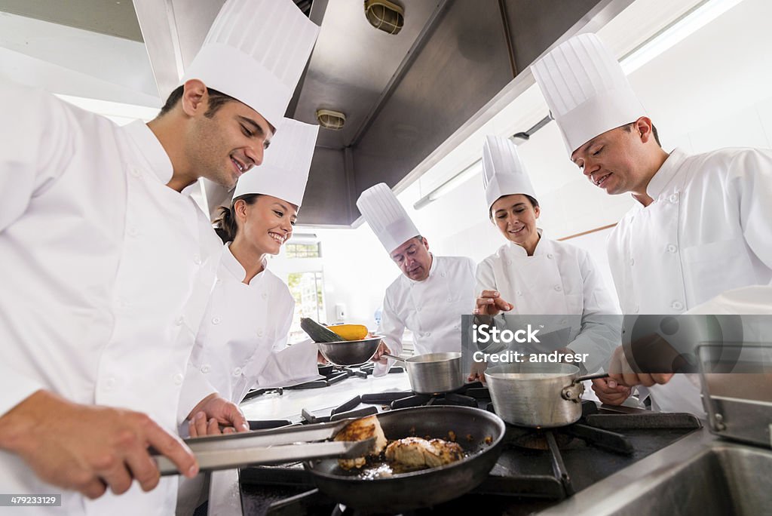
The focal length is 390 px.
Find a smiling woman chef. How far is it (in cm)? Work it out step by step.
Position in the image: (251, 284)
Endpoints: (214, 429), (286, 119)
Apparent size = sqrt((286 - 214)^2 + (429 - 119)^2) = 318 px
Actual size ≈ 94.7 cm
Depth = focal length * actual size / apparent size = 390 * 94.7 / 318 = 116.1 cm
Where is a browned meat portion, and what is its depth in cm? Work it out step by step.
Position in the image: (423, 453)
Endpoints: (386, 453), (463, 453)
Apparent size = 463 - 386 = 77 px
Actual size ≈ 10.5 cm
Depth = focal length * actual size / apparent size = 390 * 10.5 / 77 = 53.2 cm
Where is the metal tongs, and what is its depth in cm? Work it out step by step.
Position in the image: (268, 447)
Endpoints: (154, 458), (374, 438)
Apparent size = sqrt((374 - 154)^2 + (458 - 438)^2) = 221 px
Actual size ≈ 23.9 cm
Depth = focal length * actual size / apparent size = 390 * 23.9 / 221 = 42.2 cm
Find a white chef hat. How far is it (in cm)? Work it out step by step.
Position in the image: (585, 90)
Endpoints: (559, 45), (610, 129)
Apparent size = sqrt((610 - 559)^2 + (129 - 45)^2) = 98 px
Actual size ≈ 22.8 cm
Depth = focal length * actual size / apparent size = 390 * 22.8 / 98 = 90.7 cm
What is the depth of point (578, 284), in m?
1.198
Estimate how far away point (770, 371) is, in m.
0.539
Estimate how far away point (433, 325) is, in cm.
156.4
